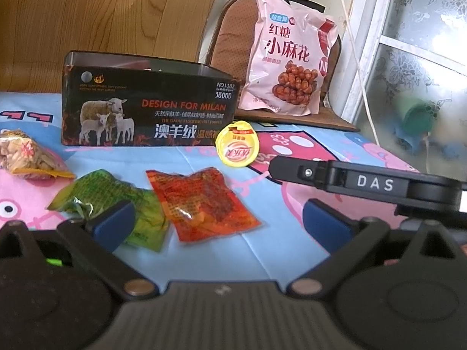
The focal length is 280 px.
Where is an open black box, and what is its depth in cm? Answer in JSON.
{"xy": [147, 100], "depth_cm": 27.9}
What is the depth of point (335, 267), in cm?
6.6
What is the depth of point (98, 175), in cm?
21.3
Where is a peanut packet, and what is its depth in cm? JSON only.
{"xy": [22, 157], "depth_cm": 17.5}
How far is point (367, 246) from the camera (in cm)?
7.4
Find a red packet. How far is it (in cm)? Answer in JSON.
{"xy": [204, 202], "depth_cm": 21.8}
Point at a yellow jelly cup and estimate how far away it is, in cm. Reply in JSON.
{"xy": [239, 147], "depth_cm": 30.2}
